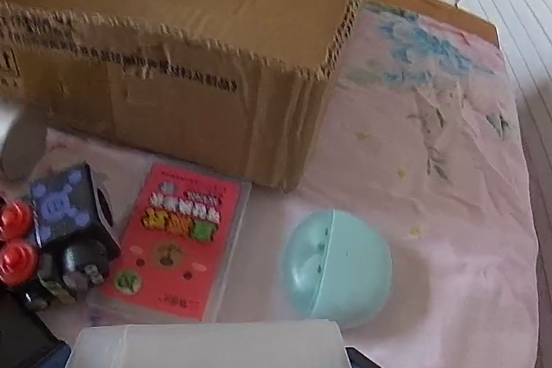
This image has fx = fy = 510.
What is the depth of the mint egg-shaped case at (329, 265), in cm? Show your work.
Real size ≈ 5.2 cm
Edge pixels: (281, 253), (391, 281)
Size in pixels = √((391 − 281)² + (281 − 253)²) = 114 px
Depth = focal length × real size / size in pixels = 510 × 5.2 / 114 = 23.3 cm
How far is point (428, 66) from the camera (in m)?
0.338
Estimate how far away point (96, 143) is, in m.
0.270
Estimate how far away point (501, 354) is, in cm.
21.5
